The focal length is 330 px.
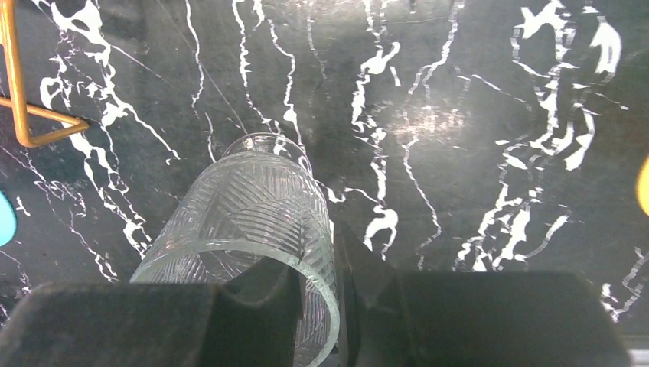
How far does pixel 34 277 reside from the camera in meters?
0.270

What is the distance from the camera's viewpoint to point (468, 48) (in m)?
0.173

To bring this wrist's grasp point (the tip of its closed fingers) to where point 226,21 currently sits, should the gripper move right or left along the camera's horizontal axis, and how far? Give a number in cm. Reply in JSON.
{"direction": "left", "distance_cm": 4.5}

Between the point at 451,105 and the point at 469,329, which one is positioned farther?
the point at 451,105

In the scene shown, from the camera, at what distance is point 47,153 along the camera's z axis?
220 millimetres

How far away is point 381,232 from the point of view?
0.743 feet

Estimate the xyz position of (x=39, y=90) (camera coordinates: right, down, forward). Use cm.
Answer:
(-17.6, -5.9, 20.2)

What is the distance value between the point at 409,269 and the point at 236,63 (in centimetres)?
18.2

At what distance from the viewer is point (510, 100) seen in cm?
18.3

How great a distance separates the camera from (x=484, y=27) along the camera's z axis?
16.9 cm

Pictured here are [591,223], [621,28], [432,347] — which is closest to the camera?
[432,347]

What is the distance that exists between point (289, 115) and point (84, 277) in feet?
0.723

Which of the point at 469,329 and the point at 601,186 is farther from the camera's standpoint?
the point at 601,186

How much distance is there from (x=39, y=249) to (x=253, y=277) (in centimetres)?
27.2

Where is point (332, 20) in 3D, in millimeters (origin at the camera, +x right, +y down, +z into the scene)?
(4, -87, 173)

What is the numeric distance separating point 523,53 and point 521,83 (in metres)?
0.015

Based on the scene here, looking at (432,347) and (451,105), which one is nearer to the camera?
(432,347)

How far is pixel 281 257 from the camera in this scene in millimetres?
97

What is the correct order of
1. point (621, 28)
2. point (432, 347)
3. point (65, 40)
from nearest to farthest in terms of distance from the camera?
point (432, 347)
point (621, 28)
point (65, 40)

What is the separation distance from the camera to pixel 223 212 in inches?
4.32

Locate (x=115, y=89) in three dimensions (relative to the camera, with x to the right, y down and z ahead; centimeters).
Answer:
(-12.7, -5.9, 19.8)

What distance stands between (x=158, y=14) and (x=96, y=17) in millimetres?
36

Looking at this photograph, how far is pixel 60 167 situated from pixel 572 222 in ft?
1.124

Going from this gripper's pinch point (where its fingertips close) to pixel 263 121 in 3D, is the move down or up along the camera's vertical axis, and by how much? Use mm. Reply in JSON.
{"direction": "up", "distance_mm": 57}

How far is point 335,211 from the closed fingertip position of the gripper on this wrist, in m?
0.073

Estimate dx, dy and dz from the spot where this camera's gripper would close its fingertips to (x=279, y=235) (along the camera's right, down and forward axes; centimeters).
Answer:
(-0.6, -0.2, -4.5)

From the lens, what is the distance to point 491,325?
0.031 meters
